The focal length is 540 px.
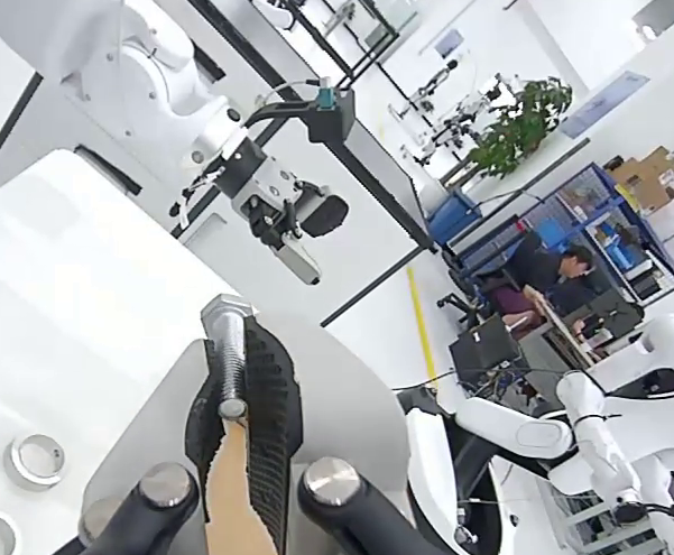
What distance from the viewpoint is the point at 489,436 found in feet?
6.448

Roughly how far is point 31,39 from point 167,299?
0.311 meters

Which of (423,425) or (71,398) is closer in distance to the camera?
(71,398)

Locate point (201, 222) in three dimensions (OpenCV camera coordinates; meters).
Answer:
(-0.285, -0.107, 1.080)

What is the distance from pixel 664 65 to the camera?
14.670ft

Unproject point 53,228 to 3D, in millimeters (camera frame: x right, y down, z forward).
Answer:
(-329, -57, 595)

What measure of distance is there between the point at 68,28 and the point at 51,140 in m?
0.500

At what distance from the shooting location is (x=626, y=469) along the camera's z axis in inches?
53.95

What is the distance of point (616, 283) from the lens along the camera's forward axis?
170.61 inches

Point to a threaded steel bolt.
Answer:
(228, 364)

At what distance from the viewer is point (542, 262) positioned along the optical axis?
4.384m

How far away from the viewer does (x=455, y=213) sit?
5.314 m

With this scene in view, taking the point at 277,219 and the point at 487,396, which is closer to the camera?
the point at 277,219

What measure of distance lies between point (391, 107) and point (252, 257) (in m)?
5.372

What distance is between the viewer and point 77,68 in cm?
48.8

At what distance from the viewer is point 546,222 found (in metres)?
4.576

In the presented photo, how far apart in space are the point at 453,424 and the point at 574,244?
2.720m

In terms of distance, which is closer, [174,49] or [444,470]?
[174,49]
